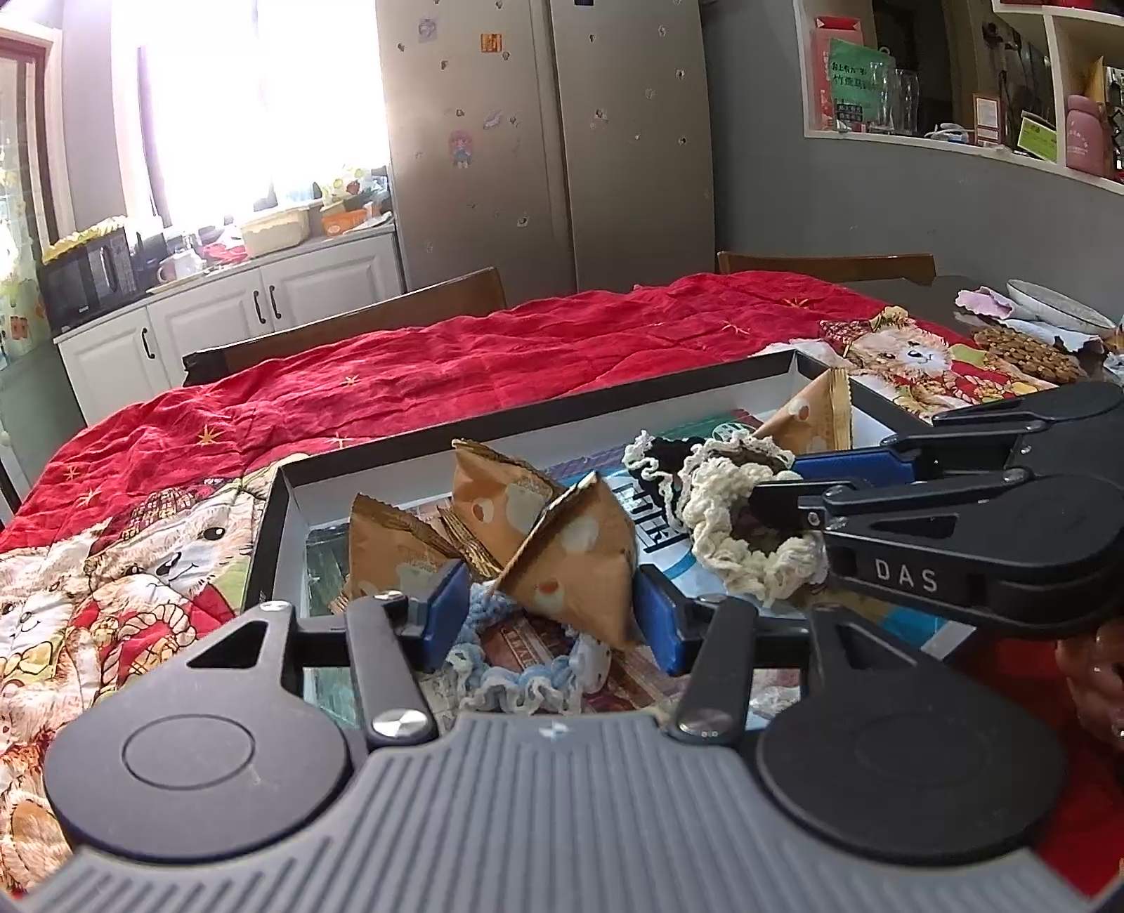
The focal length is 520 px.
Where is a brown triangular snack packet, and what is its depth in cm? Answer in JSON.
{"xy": [501, 496], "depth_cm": 21.3}
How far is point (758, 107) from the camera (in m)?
1.160
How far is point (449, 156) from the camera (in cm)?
114.2
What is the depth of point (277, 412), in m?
0.382
